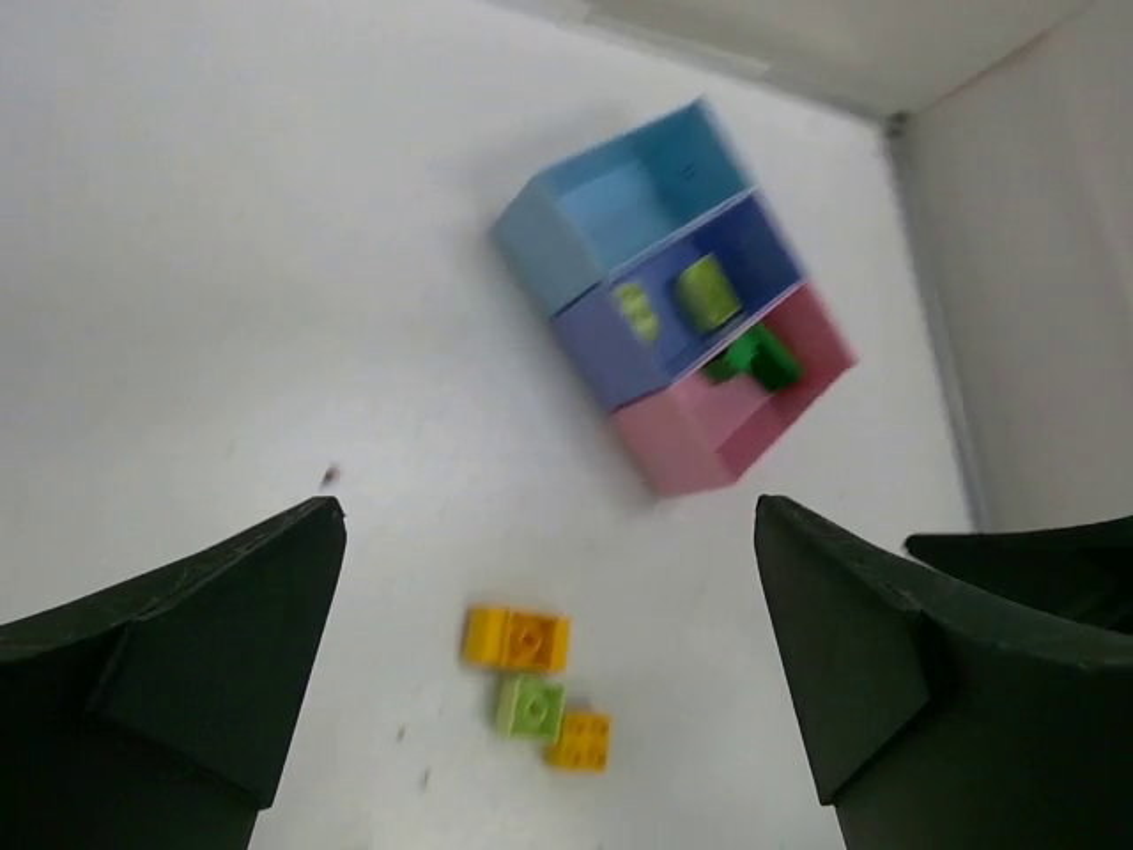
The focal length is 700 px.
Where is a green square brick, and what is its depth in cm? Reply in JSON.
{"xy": [528, 712], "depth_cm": 38.4}
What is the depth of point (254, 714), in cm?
11.0
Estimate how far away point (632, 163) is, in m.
0.537
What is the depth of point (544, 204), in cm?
41.0
